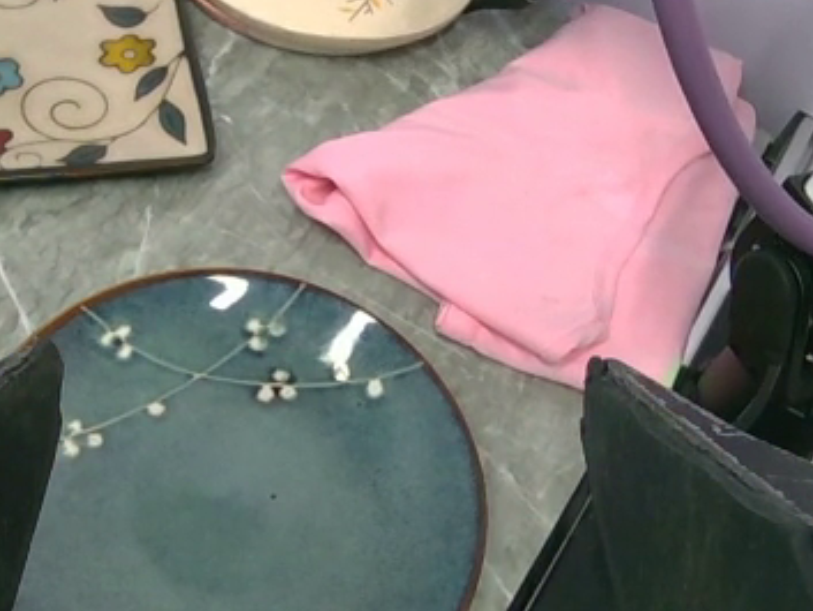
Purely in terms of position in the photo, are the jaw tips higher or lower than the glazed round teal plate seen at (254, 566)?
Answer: Higher.
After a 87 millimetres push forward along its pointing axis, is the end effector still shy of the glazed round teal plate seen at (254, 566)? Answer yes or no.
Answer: No.
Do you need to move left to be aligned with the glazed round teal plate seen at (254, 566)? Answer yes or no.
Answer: Yes.
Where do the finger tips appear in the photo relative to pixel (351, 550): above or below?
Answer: Above.
